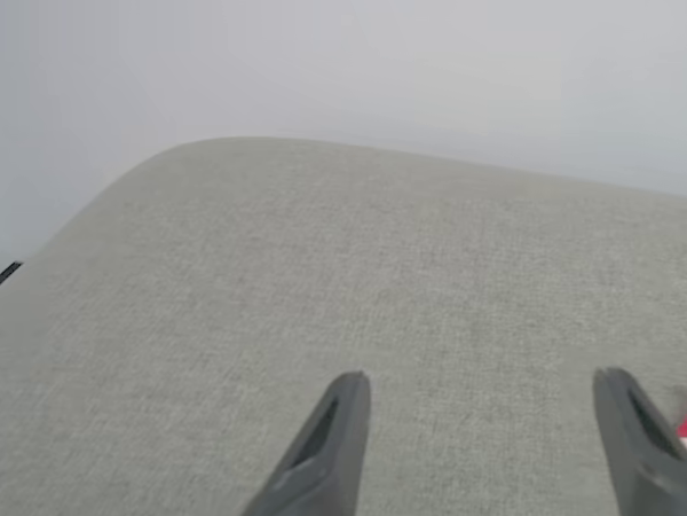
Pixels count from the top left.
Which is nearer to the camera, would you say: pixel <60, 397> or pixel <531, 422>?
1) pixel <531, 422>
2) pixel <60, 397>
-> 1
From the camera, how far is pixel <460, 387>?
1) 8.8 centimetres
2) 14.8 centimetres
3) 24.8 centimetres
-> 3
Which is the far one, pixel <355, 123> or pixel <294, 318>?
1) pixel <294, 318>
2) pixel <355, 123>
-> 2
